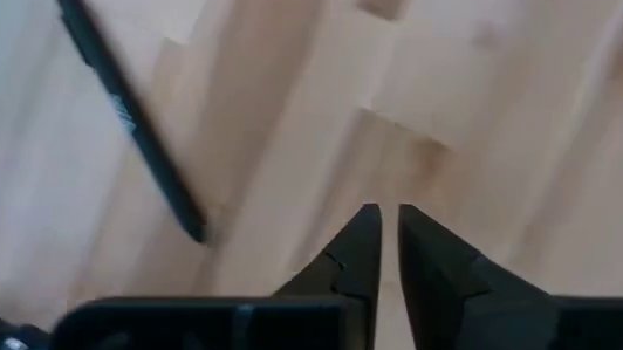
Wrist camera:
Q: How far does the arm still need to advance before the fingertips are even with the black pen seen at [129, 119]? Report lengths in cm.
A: 8.3 centimeters forward.
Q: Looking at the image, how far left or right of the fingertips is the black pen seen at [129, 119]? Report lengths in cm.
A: Should be 12.3 centimeters to the left.
